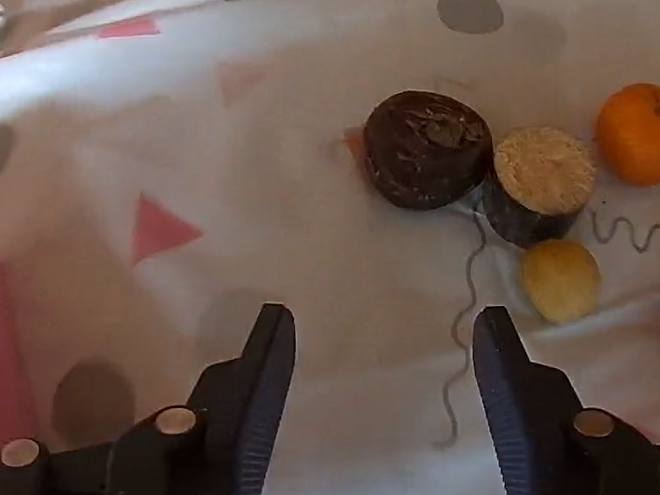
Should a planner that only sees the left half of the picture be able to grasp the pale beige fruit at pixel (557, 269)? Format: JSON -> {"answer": "no"}
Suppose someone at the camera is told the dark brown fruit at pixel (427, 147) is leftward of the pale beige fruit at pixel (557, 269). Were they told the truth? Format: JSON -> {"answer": "yes"}
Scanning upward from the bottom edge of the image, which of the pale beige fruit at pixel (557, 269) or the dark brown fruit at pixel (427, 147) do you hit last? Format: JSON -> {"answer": "the dark brown fruit"}
